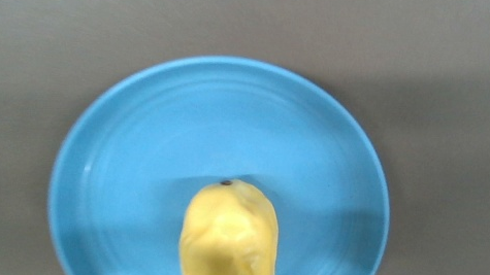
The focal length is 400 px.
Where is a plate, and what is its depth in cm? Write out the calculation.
Pixel: (190, 124)
Opposite edges: (49, 209), (388, 209)
Size in pixels = 388 - 49 = 339 px
Real size ≈ 19.7 cm
Distance = focal length * real size / size in pixels = 400 * 19.7 / 339 = 23.2 cm
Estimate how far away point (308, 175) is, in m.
0.244
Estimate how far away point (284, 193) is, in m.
0.250
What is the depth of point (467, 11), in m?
0.221
